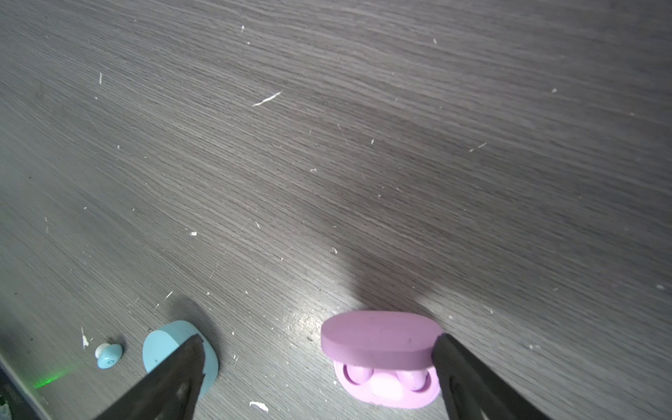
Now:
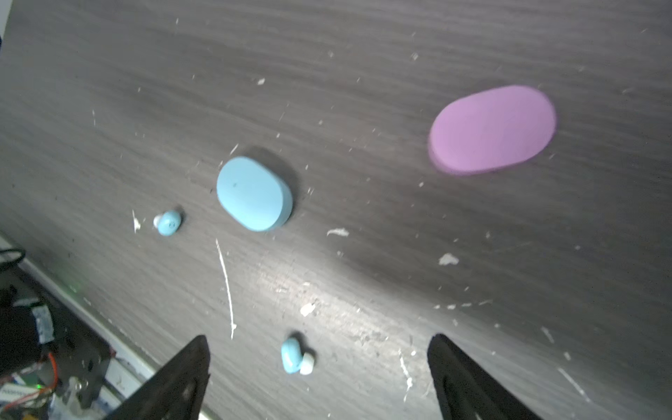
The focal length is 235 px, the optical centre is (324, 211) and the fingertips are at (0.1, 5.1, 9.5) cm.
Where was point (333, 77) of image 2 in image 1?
[259, 249]
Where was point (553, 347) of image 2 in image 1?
out of view
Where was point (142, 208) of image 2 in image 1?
[90, 327]
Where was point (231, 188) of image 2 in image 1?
[154, 361]
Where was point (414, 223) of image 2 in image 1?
[326, 418]
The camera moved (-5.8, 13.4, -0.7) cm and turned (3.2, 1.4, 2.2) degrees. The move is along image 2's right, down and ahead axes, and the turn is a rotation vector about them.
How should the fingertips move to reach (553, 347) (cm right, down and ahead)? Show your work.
In image 1: out of view, so can't triangulate
Depth ~ 13.8 cm
Right of the camera ~ 13.5 cm
Down from the camera ~ 7.4 cm
From the fingertips = (right, down, depth) - fingertips = (13.5, 7.4, 13.8) - (0.1, 5.1, 9.5) = (13.4, 2.3, 4.3) cm
Between the fingers? no
